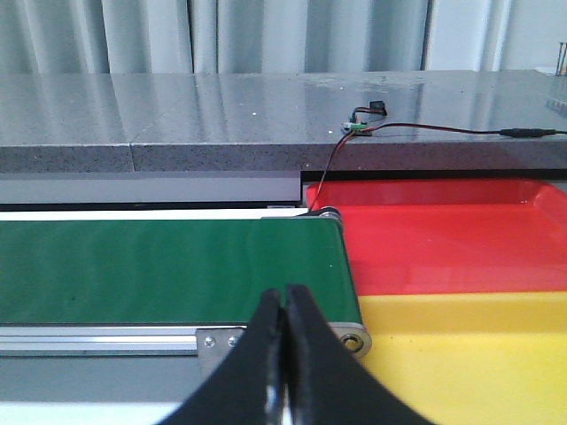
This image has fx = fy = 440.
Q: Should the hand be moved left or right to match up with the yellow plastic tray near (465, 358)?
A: right
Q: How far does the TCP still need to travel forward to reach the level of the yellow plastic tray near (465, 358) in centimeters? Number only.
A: 18.4
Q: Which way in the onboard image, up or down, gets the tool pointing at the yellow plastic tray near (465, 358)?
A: down
